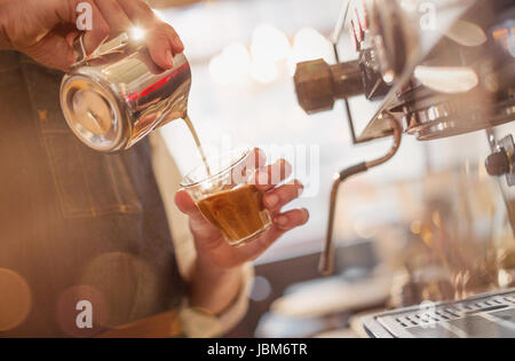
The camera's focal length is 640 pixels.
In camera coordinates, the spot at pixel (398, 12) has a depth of 0.369 m.
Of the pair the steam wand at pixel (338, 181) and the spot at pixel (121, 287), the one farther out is the spot at pixel (121, 287).
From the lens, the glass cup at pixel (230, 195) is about 0.525 m away.
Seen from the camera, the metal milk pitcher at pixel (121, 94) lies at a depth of 0.457 m.
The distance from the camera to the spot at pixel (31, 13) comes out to 0.493 m.
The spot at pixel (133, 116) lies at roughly 0.463 m from the camera.
